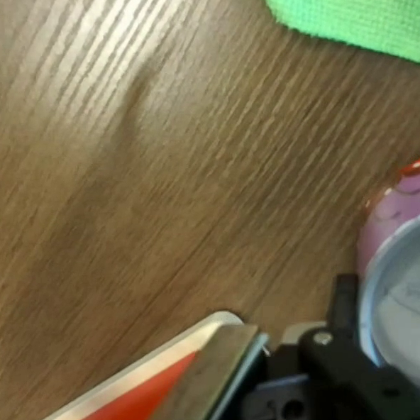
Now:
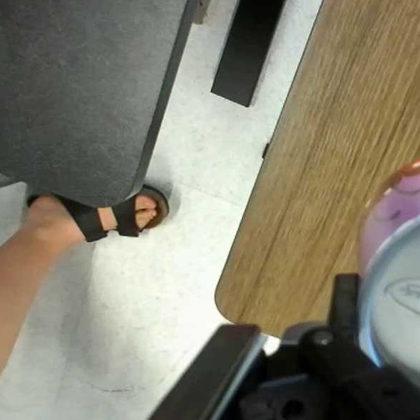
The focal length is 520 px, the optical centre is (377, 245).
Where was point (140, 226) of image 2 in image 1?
out of view
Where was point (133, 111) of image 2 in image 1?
out of view
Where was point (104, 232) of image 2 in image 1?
out of view
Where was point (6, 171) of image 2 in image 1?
out of view
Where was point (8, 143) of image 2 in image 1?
out of view
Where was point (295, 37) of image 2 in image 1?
out of view
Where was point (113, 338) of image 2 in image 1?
out of view
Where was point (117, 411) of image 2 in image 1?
out of view
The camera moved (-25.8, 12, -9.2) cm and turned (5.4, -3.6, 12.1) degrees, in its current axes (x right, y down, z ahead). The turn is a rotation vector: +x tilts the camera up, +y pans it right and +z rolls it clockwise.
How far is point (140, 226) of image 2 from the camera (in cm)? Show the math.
Match in image 1: out of view, so can't triangulate
Depth by eye ≈ 87.5 cm
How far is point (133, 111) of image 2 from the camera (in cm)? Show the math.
Match in image 1: out of view, so can't triangulate
Depth by eye ≈ 23.9 cm
